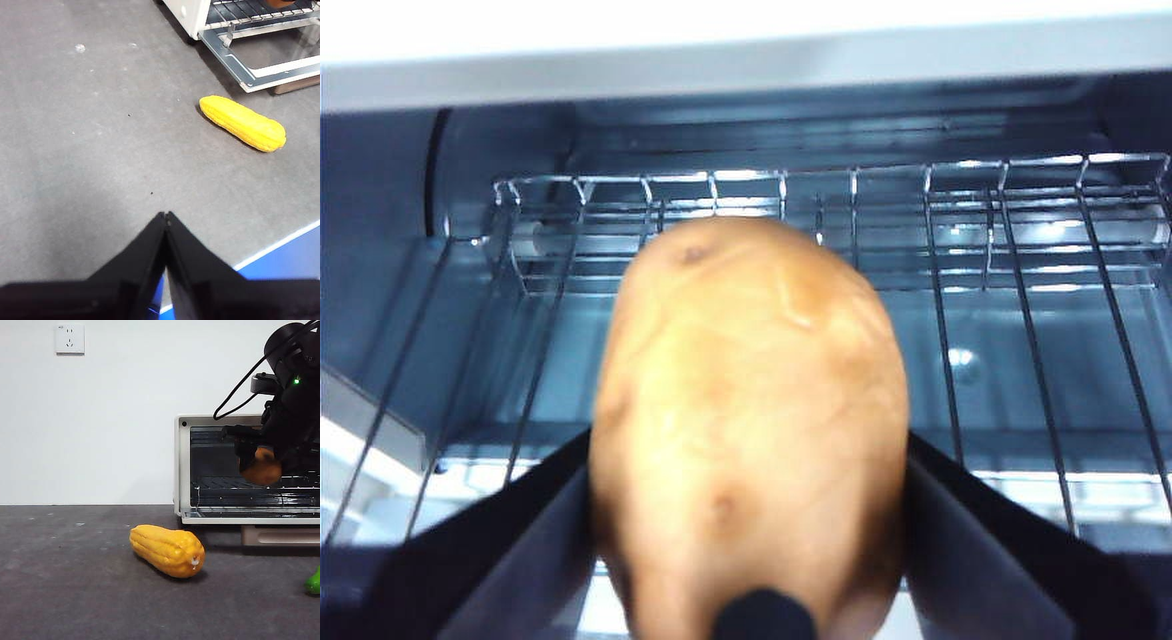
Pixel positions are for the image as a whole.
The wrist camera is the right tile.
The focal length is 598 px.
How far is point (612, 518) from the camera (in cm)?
9.0
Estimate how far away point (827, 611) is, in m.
0.085
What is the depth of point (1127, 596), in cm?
6.0
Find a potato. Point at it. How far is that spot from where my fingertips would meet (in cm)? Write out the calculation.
Where the fingertips would meet: pixel (761, 462), depth ≈ 12.3 cm
Potato: pixel (753, 427), depth ≈ 8.5 cm
Ahead = object depth - fingertip depth = 8.5 - 12.3 = -3.8 cm
Right of the fingertips ≈ -0.1 cm
Down from the fingertips ≈ -1.4 cm
Straight-line distance = sqrt(ahead^2 + right^2 + down^2) = sqrt((-3.8)^2 + (-0.1)^2 + (-1.4)^2) = 4.1 cm
